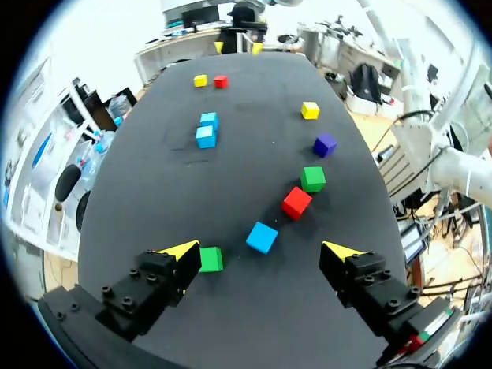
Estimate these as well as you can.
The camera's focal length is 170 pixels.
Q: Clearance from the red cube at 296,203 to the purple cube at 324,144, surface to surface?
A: 9.9 centimetres
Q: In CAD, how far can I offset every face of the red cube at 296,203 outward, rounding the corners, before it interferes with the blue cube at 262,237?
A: 3.7 centimetres
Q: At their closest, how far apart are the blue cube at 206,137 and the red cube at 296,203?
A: 16.8 centimetres
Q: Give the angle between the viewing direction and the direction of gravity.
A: 29°
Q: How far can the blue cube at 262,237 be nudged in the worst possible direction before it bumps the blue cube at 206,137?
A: 17.2 centimetres
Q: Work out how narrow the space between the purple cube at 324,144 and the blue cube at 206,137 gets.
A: 18.3 centimetres
